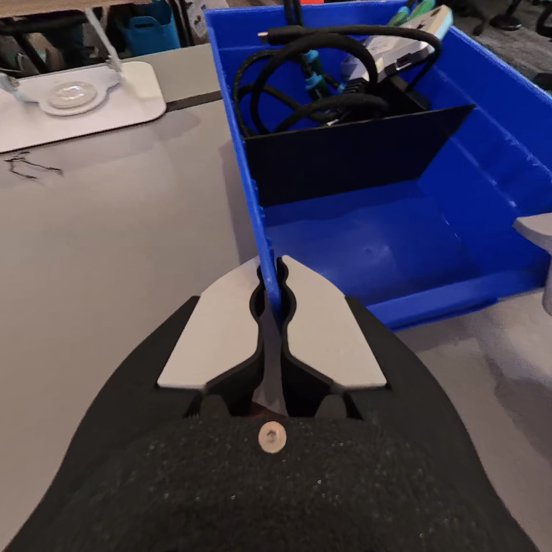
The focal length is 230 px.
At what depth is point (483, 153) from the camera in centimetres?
19.2

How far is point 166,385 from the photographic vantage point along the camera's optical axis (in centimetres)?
6.3

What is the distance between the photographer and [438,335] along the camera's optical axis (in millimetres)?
186

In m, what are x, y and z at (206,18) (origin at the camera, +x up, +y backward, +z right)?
(0.222, -0.200, -0.060)

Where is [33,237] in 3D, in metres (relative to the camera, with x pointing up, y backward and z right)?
(0.038, -0.227, -0.237)

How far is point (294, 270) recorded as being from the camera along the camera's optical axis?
4.39 inches

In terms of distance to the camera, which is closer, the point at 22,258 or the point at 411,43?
the point at 411,43

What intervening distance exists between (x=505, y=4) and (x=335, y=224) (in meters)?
3.86

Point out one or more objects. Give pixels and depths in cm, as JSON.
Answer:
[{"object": "silver-grey switch", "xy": [397, 56], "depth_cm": 20.0}, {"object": "blue bin", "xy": [492, 149], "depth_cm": 18.5}, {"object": "black divider", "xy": [343, 155], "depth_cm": 20.1}]

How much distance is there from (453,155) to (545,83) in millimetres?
1991

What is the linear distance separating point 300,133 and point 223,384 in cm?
17.8

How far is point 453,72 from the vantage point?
0.20 metres

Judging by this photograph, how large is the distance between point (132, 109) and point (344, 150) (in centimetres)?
30.6

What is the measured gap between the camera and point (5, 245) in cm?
22.2

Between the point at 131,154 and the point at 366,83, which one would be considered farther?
the point at 131,154

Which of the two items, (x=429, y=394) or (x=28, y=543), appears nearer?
(x=28, y=543)

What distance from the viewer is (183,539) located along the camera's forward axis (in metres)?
0.04

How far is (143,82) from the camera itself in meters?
0.35
